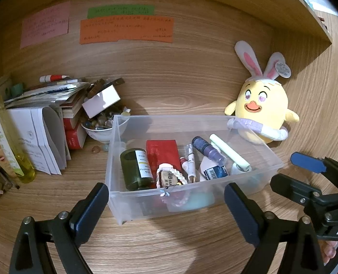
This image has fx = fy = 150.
The table at (x=166, y=252) — depth? A rough figure will do.
=> 6 in.
The green bottle at (x=135, y=168) — depth? A rough figure will do.
=> 7 in.
The point at (x=119, y=141) — depth? A rough figure will do.
=> 10 in.
The point at (x=164, y=210) — depth? A rough figure will do.
=> 7 in.
